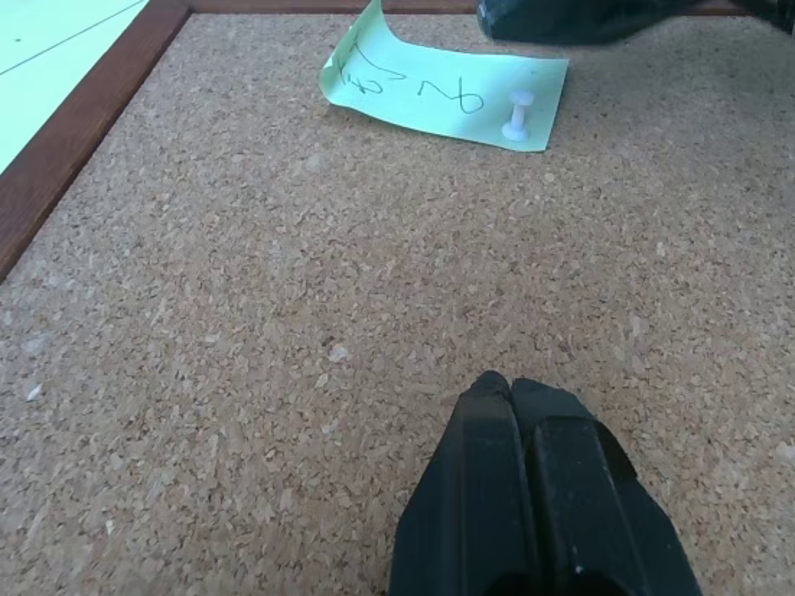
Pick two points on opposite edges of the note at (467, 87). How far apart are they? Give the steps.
Physical size ≈ 6.9 cm
Edge pixels: (336, 46), (555, 116)
Apparent size = √((555 - 336)² + (116 - 46)²) = 230 px
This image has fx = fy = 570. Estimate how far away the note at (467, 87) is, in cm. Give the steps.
Depth = focal length · physical size / apparent size = 570 · 6.9 / 230 = 17.1 cm
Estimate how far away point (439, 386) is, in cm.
11.0
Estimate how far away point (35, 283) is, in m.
0.127
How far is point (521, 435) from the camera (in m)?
0.080
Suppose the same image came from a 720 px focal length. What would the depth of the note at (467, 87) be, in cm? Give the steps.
Depth = focal length · physical size / apparent size = 720 · 6.9 / 230 = 21.6 cm
